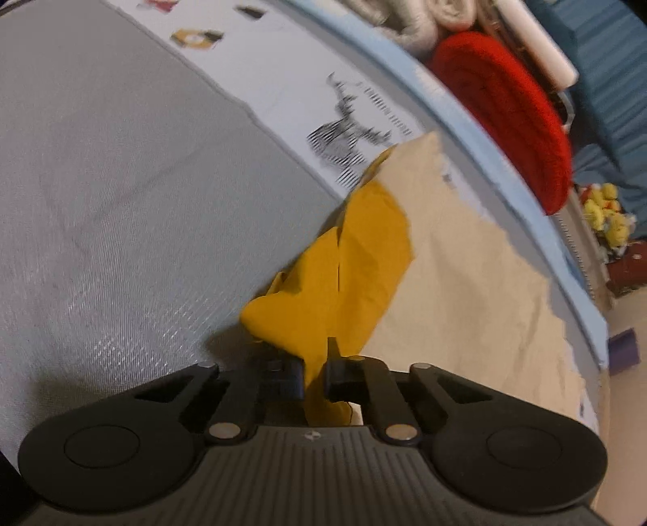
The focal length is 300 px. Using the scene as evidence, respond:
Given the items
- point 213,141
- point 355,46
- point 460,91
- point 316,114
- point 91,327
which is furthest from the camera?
point 460,91

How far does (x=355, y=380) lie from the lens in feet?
0.330

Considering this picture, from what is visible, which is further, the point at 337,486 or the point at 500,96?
the point at 500,96

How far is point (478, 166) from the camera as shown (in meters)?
0.607

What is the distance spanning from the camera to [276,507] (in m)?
0.039

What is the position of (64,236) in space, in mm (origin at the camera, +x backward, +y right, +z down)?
(-146, -166, -23)

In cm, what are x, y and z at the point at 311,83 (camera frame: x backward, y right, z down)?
(-36.1, -0.7, -26.0)

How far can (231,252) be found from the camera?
0.689 feet

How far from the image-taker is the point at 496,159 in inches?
25.21

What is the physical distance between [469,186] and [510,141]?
1.108 ft

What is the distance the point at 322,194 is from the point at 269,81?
0.177 meters

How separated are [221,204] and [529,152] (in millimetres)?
828

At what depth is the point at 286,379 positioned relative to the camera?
0.101 m

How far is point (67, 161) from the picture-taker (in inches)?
6.30

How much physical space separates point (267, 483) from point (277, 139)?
29.2cm

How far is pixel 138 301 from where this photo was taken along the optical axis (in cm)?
16.3

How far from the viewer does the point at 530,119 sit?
0.566 metres

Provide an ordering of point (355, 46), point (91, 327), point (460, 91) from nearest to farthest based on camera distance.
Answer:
1. point (91, 327)
2. point (355, 46)
3. point (460, 91)

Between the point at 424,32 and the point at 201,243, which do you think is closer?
the point at 201,243

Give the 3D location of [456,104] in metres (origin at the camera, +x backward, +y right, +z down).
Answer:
(-0.616, 0.355, -0.422)

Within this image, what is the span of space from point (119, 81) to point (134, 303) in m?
0.227

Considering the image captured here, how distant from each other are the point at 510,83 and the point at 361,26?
397 mm

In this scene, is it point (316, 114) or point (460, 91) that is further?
point (460, 91)
